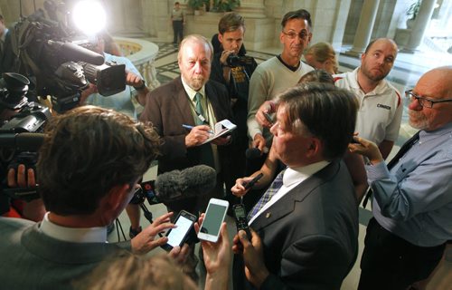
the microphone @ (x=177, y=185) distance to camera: 0.96m.
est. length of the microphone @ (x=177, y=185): 0.27m.
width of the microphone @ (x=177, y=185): 0.09m.
